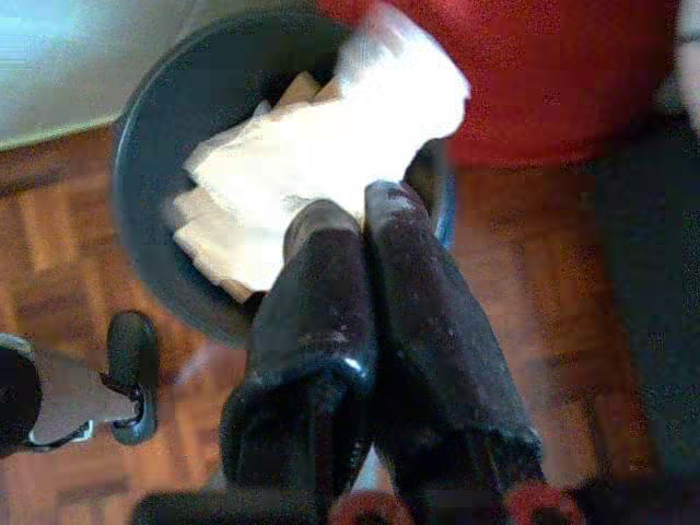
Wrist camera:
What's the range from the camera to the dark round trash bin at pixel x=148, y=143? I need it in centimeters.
41.4
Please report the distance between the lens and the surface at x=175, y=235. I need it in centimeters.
46.8
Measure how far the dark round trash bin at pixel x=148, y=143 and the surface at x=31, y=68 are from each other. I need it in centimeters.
24.0
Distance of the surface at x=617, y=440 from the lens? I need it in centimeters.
65.9
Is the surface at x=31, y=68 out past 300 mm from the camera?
yes
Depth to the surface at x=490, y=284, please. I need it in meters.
0.671
